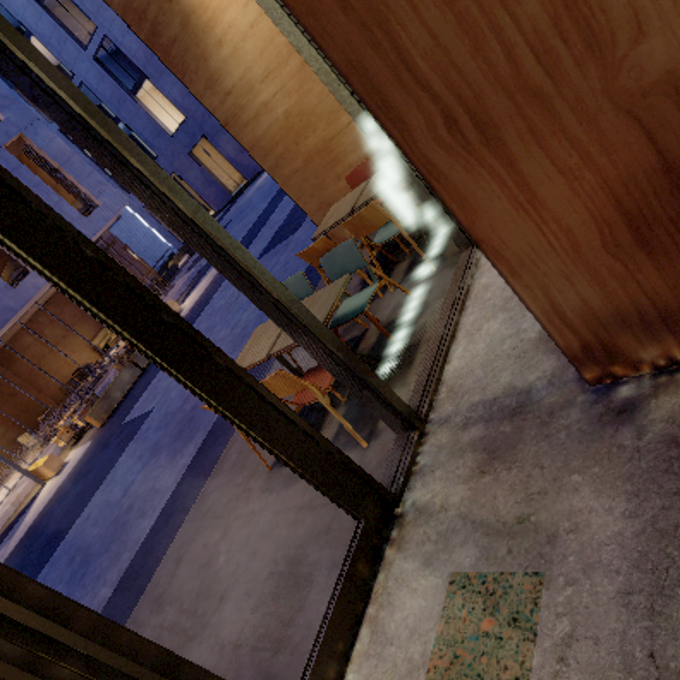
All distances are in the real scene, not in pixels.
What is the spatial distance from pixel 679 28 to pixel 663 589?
1.80 m

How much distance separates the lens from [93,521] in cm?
924

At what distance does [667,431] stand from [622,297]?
1.97ft

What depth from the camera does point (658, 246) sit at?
2.16 m

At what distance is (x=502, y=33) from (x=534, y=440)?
1843 millimetres

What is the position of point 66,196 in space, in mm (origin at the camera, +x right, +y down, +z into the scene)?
(-11226, -5753, 23155)

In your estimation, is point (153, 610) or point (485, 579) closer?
point (485, 579)

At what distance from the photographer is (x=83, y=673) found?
192 centimetres

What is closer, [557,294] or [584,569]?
[584,569]

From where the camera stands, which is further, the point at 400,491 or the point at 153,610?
the point at 153,610

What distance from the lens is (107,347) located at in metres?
28.0

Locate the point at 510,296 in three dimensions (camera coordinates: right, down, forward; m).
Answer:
(1.21, -0.29, 3.93)

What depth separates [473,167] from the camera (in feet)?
7.23

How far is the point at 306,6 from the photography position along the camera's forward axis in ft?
6.60

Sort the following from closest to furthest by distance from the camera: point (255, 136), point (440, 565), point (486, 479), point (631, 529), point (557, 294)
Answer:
1. point (631, 529)
2. point (557, 294)
3. point (440, 565)
4. point (486, 479)
5. point (255, 136)

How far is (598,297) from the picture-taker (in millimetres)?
2413

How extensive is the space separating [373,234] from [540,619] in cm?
583

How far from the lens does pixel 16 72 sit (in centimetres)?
260

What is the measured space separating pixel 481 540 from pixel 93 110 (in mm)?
2750

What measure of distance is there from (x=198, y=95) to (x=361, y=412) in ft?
16.5

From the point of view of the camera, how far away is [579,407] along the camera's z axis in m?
2.75

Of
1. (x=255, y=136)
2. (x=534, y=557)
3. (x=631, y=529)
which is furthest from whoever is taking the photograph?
(x=255, y=136)

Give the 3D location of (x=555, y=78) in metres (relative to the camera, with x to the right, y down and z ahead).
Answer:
(0.71, -0.85, 1.89)
